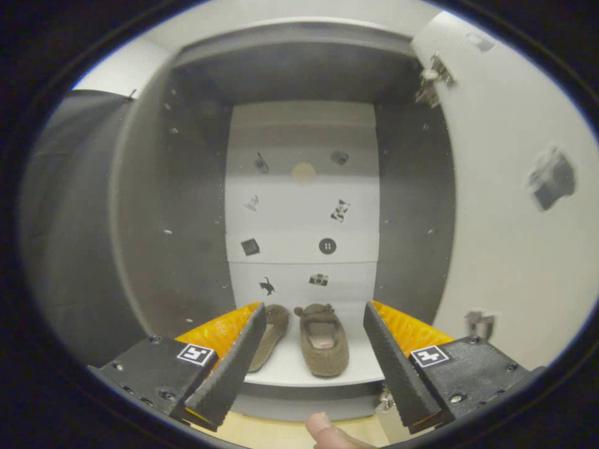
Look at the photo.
The spot at pixel x=442, y=265 is at a depth of 190 mm.
The spot at pixel x=204, y=177 is at a depth of 328 mm.
The bottom shelf near x=295, y=373 is at a depth of 231 mm.
The spot at pixel x=318, y=267 is at a depth of 428 mm.
